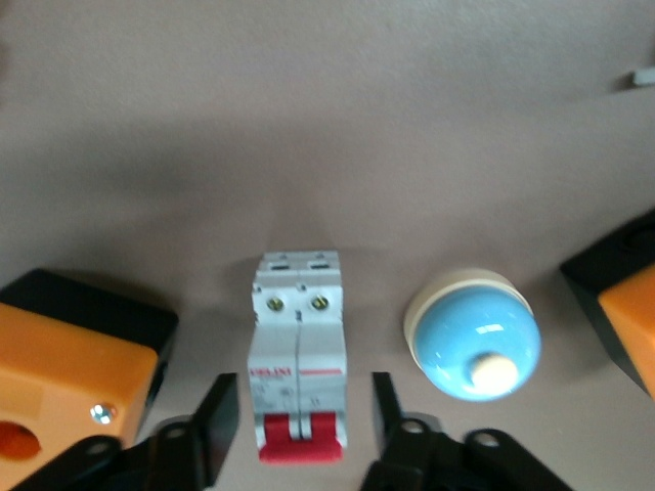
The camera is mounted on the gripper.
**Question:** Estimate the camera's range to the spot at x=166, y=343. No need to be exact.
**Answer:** Around 190 millimeters

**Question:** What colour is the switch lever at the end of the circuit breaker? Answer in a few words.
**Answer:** red

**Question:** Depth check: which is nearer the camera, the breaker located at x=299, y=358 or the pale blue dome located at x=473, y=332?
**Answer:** The breaker

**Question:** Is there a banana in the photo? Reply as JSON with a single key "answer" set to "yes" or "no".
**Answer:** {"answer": "no"}

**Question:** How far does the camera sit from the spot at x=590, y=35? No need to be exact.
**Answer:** Around 158 millimeters

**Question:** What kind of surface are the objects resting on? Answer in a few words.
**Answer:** a plain greyish surface

